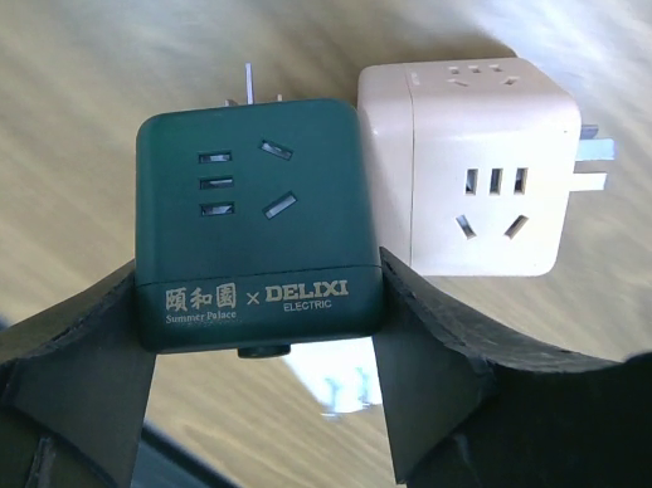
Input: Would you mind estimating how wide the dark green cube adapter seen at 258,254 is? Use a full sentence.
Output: The width of the dark green cube adapter seen at 258,254 is 5.4 cm.
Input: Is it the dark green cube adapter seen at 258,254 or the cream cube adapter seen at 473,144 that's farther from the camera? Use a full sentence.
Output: Given the dark green cube adapter seen at 258,254 and the cream cube adapter seen at 473,144, the farther one from the lens is the cream cube adapter.
